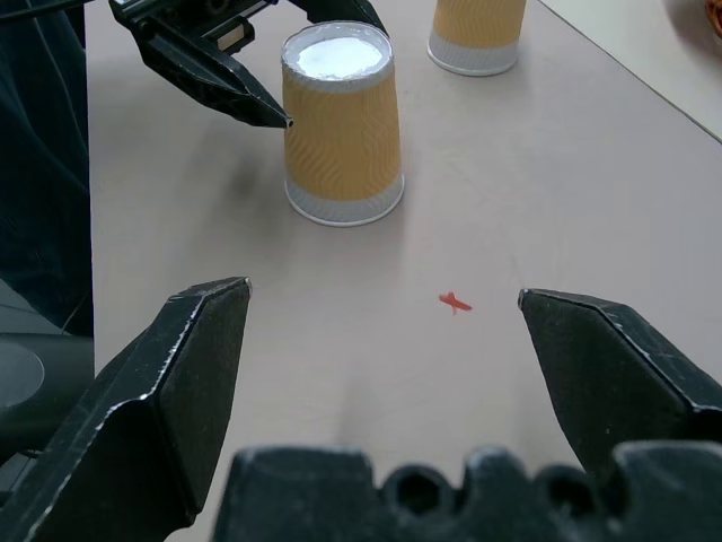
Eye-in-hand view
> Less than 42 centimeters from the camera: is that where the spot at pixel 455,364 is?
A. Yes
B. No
A
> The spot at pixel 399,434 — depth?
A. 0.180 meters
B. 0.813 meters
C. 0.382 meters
A
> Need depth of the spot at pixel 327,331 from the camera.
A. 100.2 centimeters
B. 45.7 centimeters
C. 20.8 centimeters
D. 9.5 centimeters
C
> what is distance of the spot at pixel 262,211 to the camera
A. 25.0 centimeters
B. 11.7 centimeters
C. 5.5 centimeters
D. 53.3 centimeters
A
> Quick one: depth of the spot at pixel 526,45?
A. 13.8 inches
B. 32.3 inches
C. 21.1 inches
A
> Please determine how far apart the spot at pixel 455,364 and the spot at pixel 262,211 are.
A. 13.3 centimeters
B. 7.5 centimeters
A
